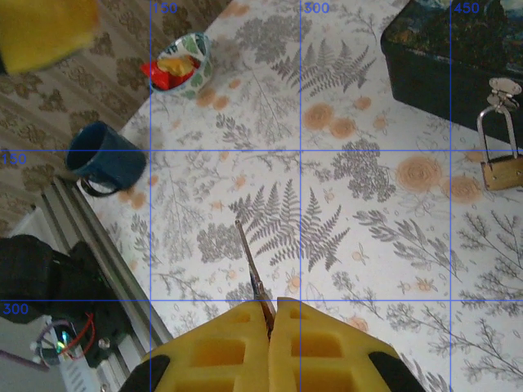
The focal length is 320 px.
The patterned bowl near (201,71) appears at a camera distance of 49.2 centimeters.
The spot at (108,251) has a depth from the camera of 48.9 centimeters.
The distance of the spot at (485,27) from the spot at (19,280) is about 51.0 centimeters.
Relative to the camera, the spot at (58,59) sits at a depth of 16.0 centimeters.
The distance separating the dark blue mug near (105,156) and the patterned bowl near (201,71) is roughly 19.3 centimeters.
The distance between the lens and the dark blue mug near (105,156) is 46.2 centimeters.
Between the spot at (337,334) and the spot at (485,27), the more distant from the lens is the spot at (485,27).
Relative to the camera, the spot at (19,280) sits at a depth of 34.2 centimeters.
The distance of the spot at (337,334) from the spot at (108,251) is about 49.3 centimeters.
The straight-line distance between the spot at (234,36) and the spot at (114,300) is 48.0 centimeters.
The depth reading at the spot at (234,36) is 57.6 centimeters.
